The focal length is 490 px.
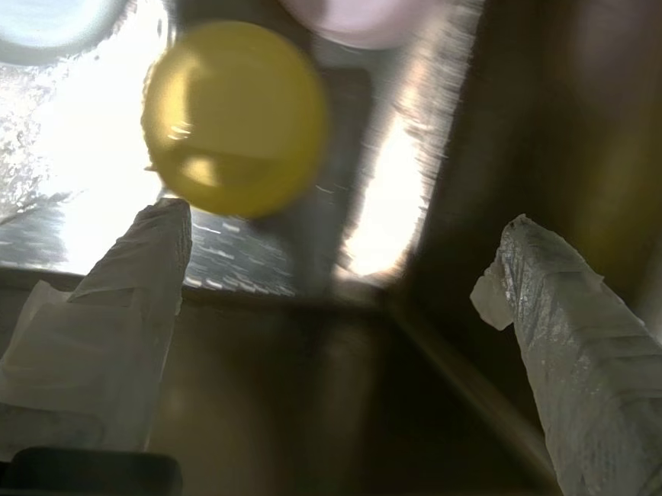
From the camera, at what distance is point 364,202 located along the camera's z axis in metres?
0.389

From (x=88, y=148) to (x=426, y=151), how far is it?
0.815 ft

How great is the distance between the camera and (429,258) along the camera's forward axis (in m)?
0.400

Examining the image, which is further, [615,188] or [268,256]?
[268,256]

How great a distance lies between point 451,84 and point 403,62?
4.3 cm

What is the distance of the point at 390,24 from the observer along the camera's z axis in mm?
355

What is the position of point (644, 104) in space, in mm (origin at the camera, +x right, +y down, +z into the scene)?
(157, -72, 257)

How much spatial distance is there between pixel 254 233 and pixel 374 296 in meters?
0.116

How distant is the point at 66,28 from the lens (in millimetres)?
300

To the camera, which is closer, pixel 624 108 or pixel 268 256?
pixel 624 108

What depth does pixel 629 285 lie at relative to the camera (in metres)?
0.253

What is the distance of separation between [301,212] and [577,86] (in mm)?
196

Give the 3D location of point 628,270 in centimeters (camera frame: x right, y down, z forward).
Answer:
(14.9, 1.1, 25.5)

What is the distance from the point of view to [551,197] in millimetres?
303

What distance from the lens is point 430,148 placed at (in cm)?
39.3

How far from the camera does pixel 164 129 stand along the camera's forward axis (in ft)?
1.057

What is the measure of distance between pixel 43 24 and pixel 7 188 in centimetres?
10.8

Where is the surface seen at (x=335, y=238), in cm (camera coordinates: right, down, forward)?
(0.3, -0.8, 38.9)

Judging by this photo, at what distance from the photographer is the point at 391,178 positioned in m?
0.390

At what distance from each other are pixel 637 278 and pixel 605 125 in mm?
85
